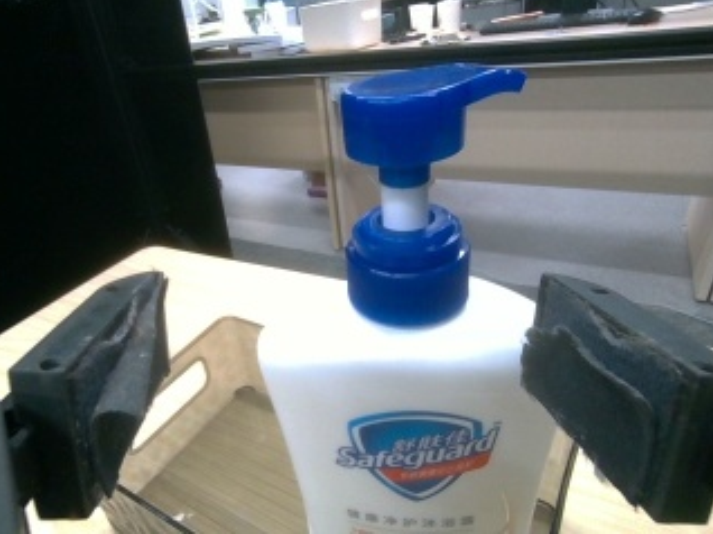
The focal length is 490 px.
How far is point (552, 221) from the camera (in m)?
1.884
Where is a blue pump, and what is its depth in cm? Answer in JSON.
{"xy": [402, 106], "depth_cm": 11.2}
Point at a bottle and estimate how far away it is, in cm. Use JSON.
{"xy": [415, 427], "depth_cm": 14.7}
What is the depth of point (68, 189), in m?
1.385
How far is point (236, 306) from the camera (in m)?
0.548
